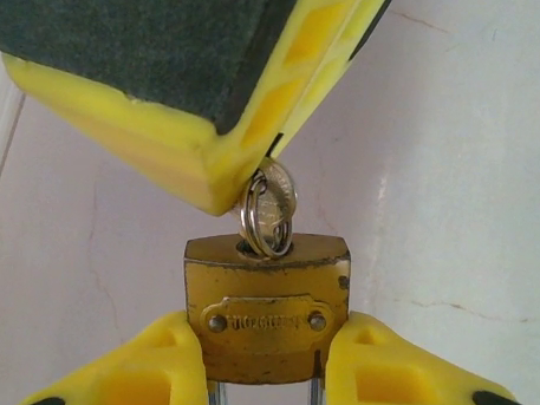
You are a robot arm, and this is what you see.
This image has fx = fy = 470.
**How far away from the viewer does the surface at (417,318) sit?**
~191 millimetres

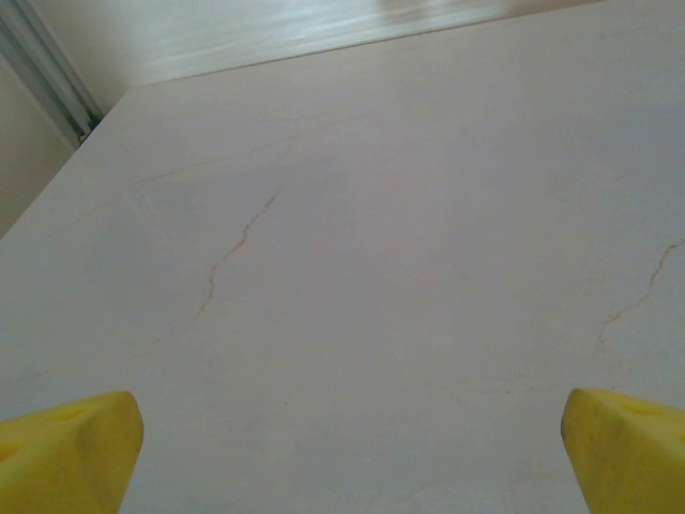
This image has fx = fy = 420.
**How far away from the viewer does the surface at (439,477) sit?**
~142 millimetres

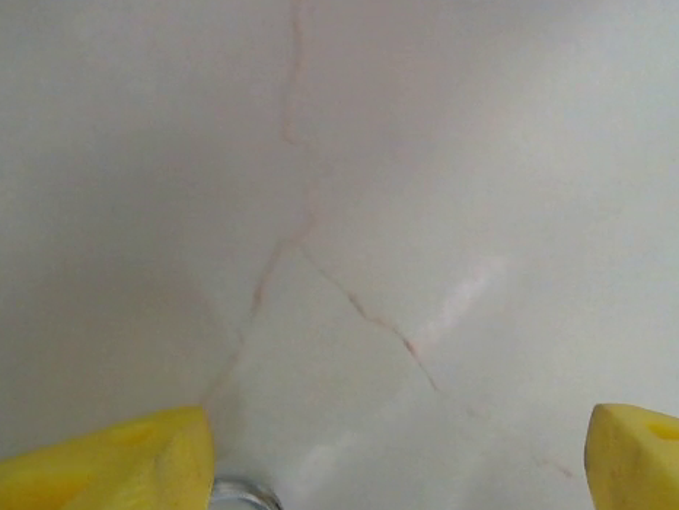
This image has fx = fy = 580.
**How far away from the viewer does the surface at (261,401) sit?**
~115 millimetres

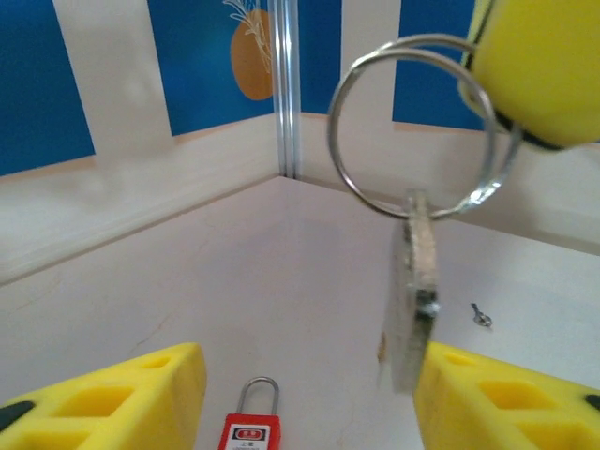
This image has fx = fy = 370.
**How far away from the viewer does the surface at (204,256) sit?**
~501 millimetres

